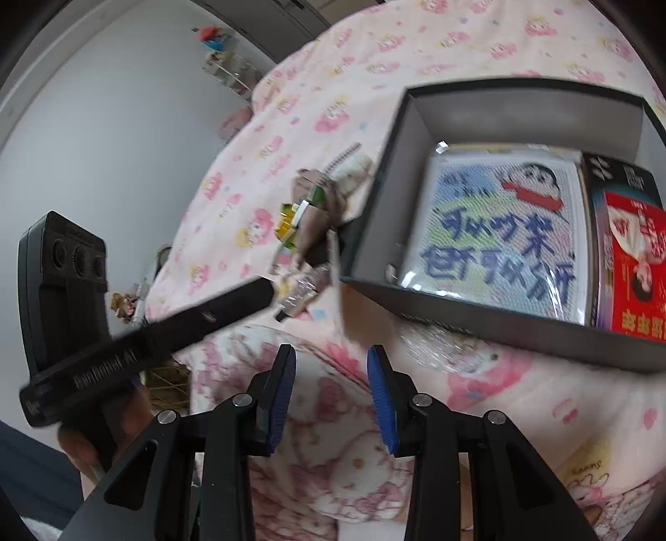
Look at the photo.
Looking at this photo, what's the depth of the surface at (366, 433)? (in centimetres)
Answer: 16.7 centimetres.
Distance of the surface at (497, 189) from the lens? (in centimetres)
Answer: Around 19.3 centimetres.
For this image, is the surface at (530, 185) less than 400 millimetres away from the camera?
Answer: Yep.
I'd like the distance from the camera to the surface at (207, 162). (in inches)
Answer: Approximately 76.9 inches.
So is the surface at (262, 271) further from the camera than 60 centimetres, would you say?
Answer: Nope.
